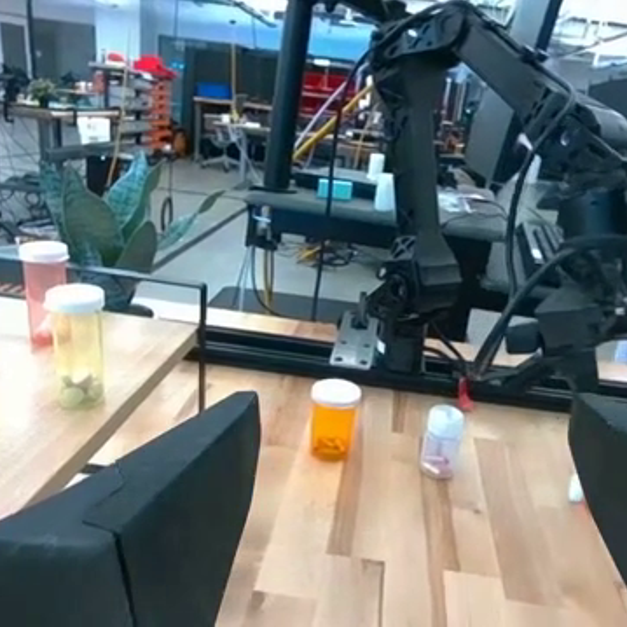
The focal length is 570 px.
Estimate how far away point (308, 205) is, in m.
0.98
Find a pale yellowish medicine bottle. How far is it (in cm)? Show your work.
Location: (72, 303)
Opposite edges: (74, 285), (74, 407)
Span in the image = 407 - 285 = 122 px
Real span ≈ 6.5 cm
Distance = focal length × real span / span in the image = 570 × 6.5 / 122 = 30.4 cm
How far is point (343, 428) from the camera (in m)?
0.52
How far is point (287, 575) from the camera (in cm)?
39.3
